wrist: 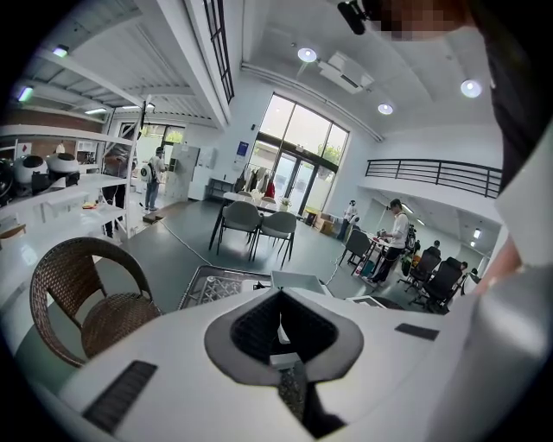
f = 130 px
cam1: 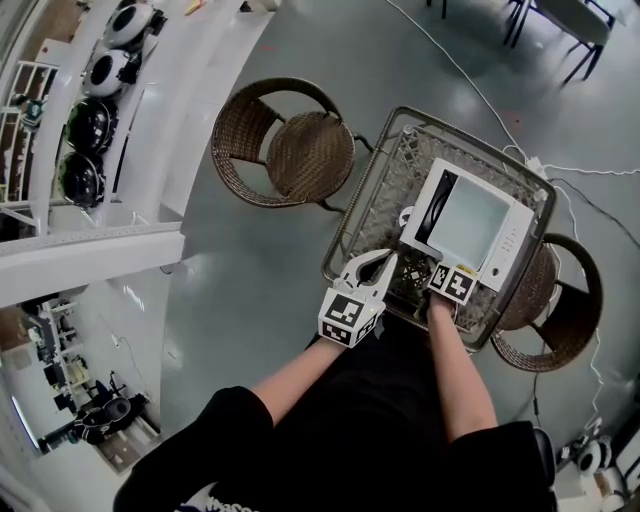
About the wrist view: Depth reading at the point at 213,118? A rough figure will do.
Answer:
It's about 2.7 metres away.
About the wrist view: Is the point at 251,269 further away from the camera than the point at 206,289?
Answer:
yes
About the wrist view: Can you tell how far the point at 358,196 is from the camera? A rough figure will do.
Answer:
It's 5.0 metres away.
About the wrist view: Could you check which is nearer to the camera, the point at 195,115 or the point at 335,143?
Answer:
The point at 195,115.
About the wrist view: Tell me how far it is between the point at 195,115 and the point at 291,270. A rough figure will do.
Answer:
They're about 5.2 metres apart.
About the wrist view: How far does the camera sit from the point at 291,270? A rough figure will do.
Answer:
Depth: 1.8 metres.
